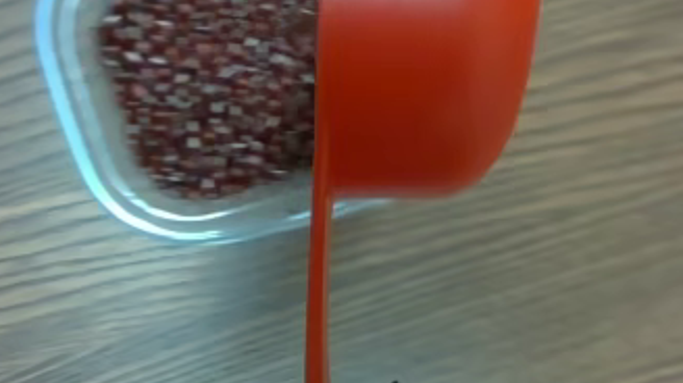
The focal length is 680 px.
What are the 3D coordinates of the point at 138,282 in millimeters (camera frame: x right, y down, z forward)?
(-93, 41, 309)

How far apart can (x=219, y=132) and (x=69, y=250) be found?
3.82 inches

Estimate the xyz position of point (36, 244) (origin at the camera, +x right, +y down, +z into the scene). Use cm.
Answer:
(-13.7, 2.4, 30.2)

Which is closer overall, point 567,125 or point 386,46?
point 386,46

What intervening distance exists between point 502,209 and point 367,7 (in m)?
0.234

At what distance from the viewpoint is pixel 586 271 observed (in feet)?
1.094

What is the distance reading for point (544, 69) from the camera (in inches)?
12.51

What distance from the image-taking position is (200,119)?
0.267 meters

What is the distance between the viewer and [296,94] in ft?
0.889

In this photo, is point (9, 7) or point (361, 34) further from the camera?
point (9, 7)

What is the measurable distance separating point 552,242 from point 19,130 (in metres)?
0.252

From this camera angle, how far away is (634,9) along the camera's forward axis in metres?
0.319

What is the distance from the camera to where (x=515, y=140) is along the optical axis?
1.052 ft

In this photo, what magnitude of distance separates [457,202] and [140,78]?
0.504 feet

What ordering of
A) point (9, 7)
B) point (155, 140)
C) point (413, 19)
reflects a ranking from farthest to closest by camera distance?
1. point (9, 7)
2. point (155, 140)
3. point (413, 19)

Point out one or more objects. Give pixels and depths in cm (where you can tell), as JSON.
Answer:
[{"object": "orange scoop", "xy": [423, 7], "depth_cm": 10.6}, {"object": "clear tub", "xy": [65, 67]}]

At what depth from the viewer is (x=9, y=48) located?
290 millimetres

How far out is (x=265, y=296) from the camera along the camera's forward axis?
12.48 inches
